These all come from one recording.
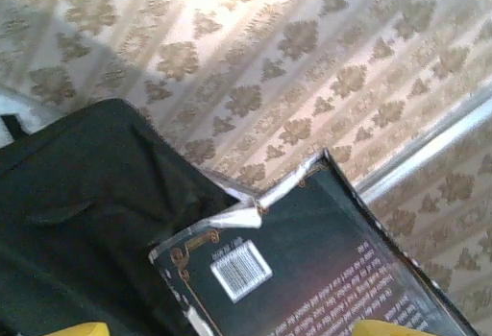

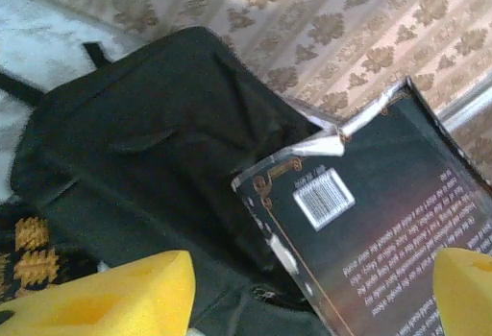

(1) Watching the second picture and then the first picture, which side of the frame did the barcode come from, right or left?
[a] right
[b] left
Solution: a
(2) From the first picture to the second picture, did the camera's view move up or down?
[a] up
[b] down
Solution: b
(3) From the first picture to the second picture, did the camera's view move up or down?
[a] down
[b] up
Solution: a
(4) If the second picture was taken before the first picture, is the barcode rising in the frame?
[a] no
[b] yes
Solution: a
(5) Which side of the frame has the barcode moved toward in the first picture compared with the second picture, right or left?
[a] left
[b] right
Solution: a
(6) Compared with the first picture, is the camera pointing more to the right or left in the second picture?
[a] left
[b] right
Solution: a
